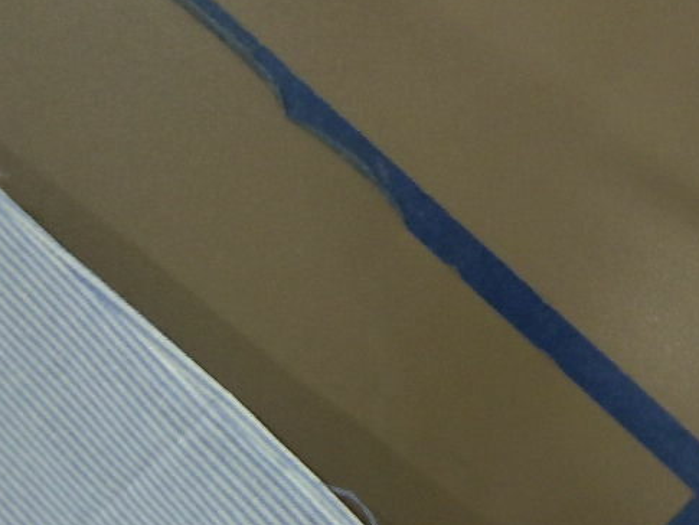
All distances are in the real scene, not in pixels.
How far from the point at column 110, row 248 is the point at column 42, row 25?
about 6.2 centimeters
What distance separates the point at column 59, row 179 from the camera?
about 17.4 centimeters
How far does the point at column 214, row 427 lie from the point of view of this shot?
about 16.6 centimeters
